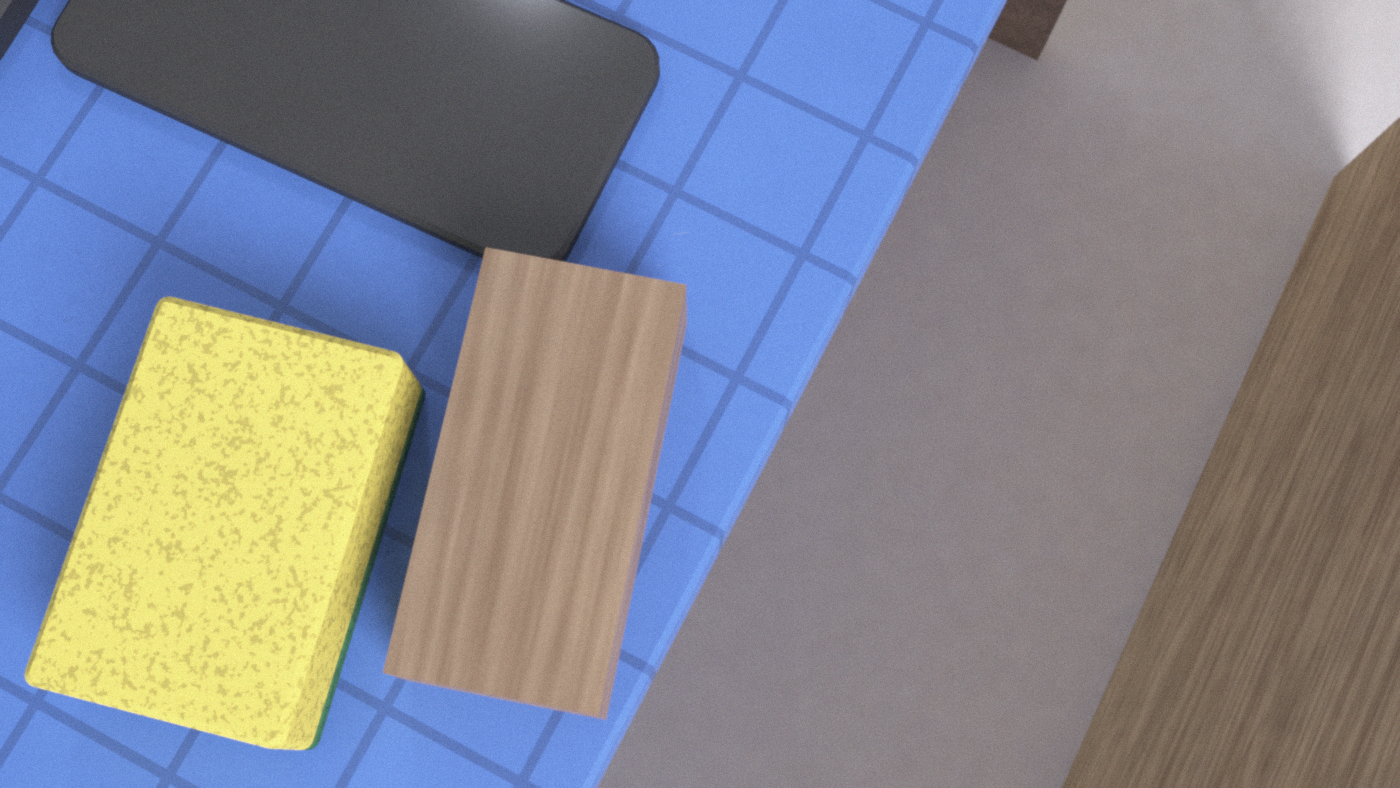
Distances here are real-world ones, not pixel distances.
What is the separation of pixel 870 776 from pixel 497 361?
970mm

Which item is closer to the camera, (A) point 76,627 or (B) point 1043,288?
(A) point 76,627

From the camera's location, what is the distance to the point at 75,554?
0.345 metres

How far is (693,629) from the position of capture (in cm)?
127.8

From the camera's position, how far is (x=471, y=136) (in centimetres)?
40.0

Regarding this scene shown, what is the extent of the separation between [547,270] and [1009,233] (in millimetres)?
1064

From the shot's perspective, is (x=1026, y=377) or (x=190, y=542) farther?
(x=1026, y=377)

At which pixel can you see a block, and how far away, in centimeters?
(541, 485), 35.1 centimeters

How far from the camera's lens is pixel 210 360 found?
0.356 metres

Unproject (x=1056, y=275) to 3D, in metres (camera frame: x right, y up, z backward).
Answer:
(0.329, 0.109, -1.360)

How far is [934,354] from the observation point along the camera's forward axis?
4.397 feet

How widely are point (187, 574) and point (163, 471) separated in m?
0.026

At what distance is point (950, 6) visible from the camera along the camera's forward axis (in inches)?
16.52

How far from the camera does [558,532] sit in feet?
1.141

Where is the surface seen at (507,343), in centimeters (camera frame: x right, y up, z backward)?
(-4.7, 1.2, -35.9)

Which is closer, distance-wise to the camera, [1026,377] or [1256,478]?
[1256,478]

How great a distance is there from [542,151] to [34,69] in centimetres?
14.7

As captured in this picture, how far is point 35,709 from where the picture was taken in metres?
0.370
